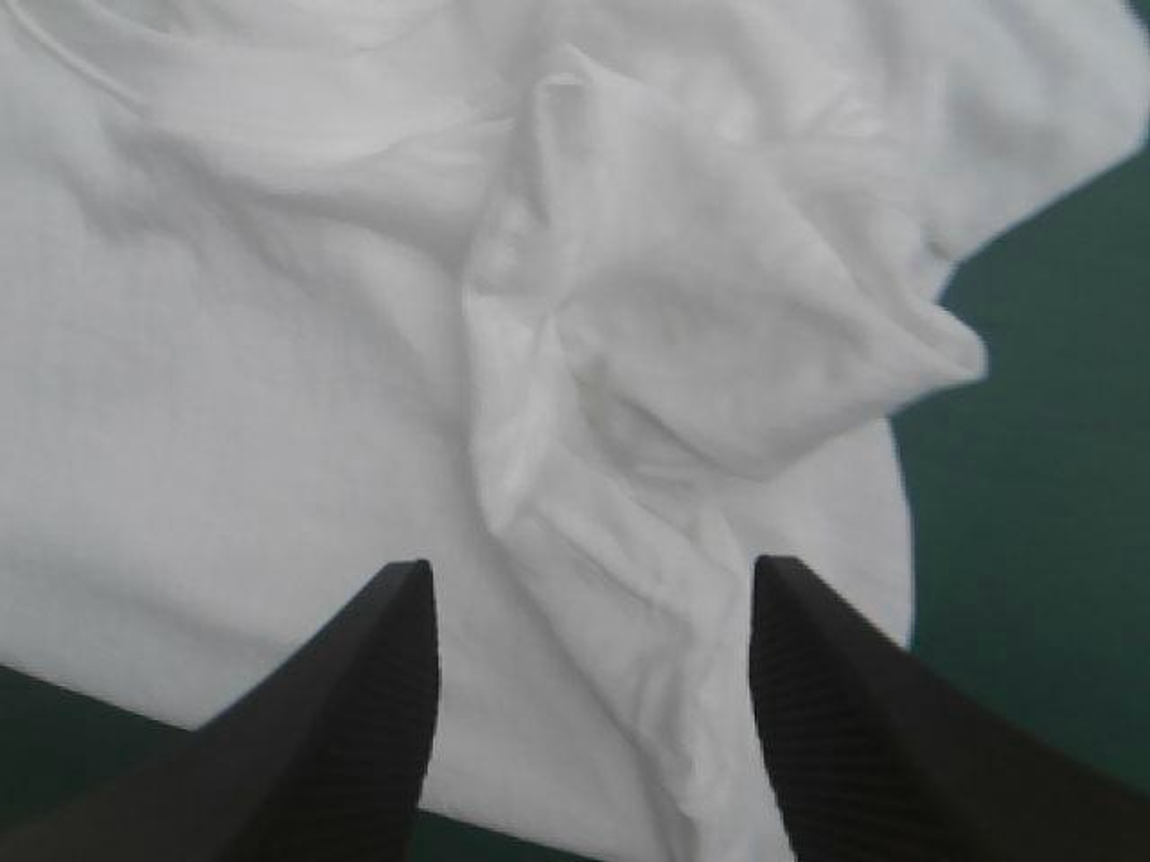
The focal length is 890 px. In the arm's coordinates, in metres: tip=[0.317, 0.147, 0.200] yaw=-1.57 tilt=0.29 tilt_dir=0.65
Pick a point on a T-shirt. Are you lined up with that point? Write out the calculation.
T-shirt: pixel (236, 413)
Spot straight below the gripper: (649, 466)
Error right in the picture ≈ -0.120 m
Error up in the picture ≈ 0.006 m
Picture right, in the arm's axes = (cos(yaw), sin(yaw)) = (cos(-1.57), sin(-1.57)) = (0.001, -1.000)
Picture up, in the arm's axes = (-sin(yaw), cos(yaw)) = (1.000, 0.001)
Move = error right × picture right + error up × picture up = -0.120 × (0.001, -1.000) + 0.006 × (1.000, 0.001) = (0.006, 0.120) m
New position = tip + move = (0.317, 0.147) + (0.006, 0.120) = (0.323, 0.267) m
Distance to move = √(0.006² + 0.120²) = 0.120 m
Lined up (within 0.02 m)? 0.120 ≥ 0.02, so no
